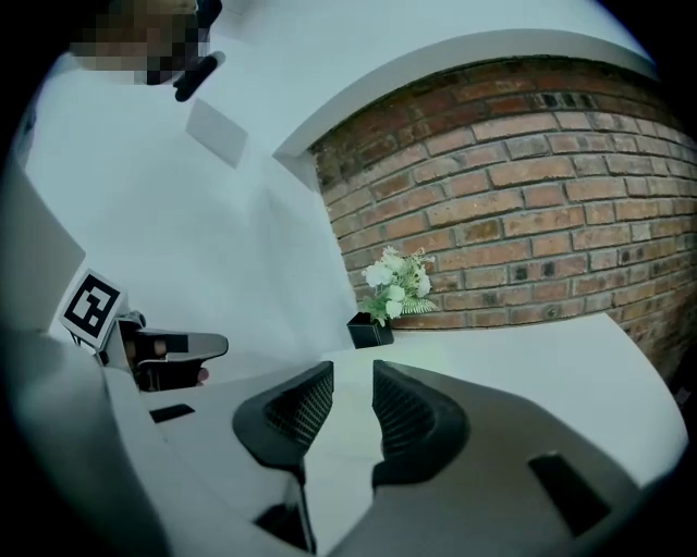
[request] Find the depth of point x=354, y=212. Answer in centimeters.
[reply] approx. 51.1 centimeters
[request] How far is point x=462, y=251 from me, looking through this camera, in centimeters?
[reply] approx. 38.1 centimeters
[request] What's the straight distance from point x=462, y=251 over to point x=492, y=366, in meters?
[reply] approx. 0.292 meters
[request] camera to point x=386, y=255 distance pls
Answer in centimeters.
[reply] approx. 39.6 centimeters
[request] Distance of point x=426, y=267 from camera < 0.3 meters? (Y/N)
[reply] N
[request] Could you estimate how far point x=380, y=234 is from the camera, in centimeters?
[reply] approx. 48.7 centimeters
